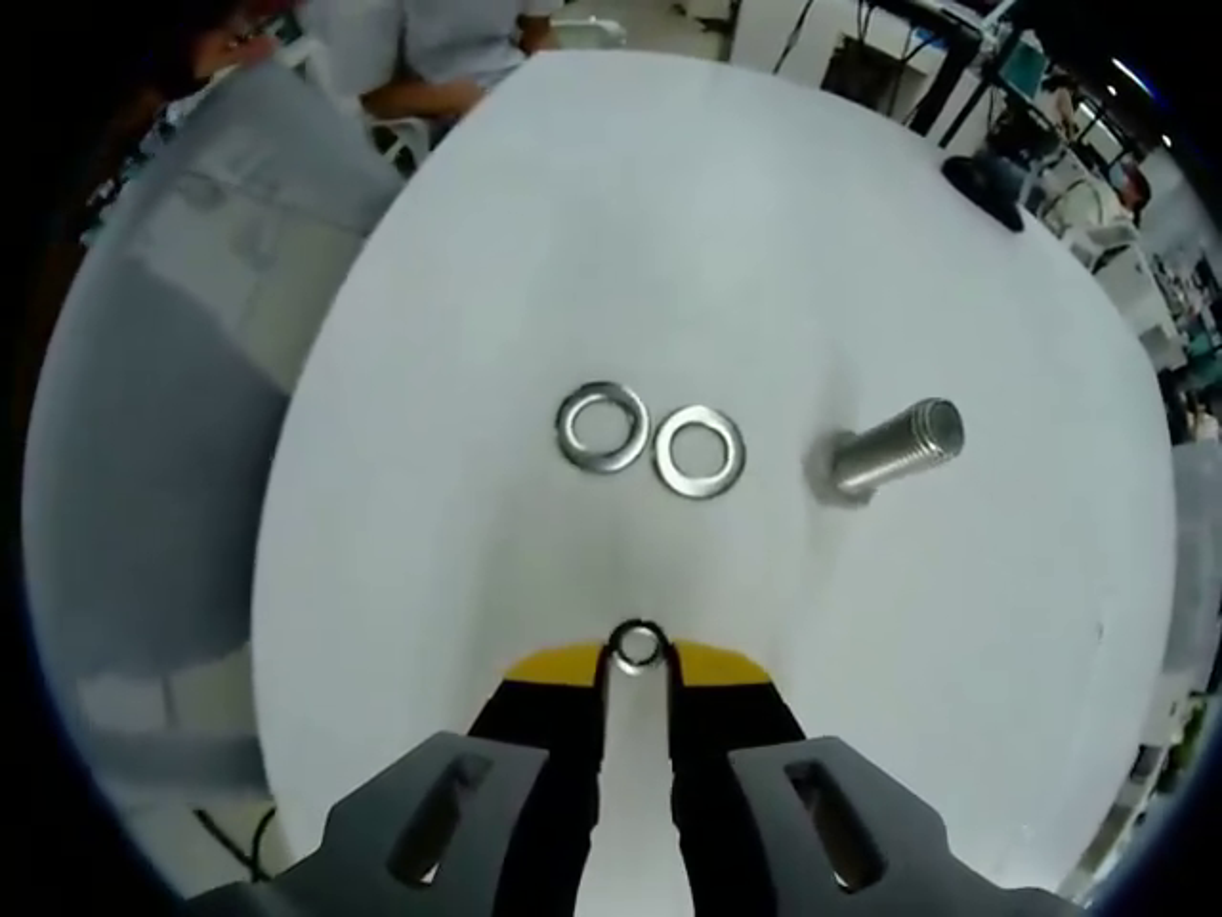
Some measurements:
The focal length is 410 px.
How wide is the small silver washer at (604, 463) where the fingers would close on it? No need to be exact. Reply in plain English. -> Approximately 34 mm.
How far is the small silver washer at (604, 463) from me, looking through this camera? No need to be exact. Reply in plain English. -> About 147 mm.
